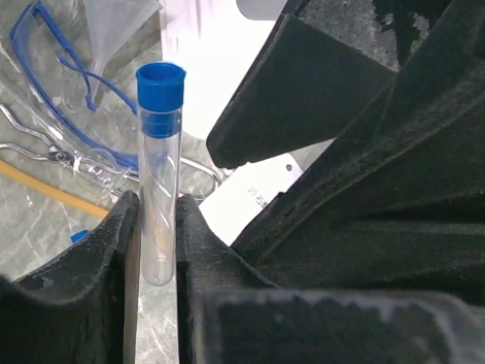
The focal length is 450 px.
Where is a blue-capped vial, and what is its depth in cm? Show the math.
Position in the image: (159, 167)
Edges: (139, 174), (179, 174)
Size in pixels = 179 − 139 = 40 px
Physical size ≈ 1.2 cm
Distance = focal length × physical size ÷ size in pixels = 450 × 1.2 ÷ 40 = 13.5 cm
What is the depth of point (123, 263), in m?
0.09
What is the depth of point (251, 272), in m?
0.08
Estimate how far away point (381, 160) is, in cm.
7.6
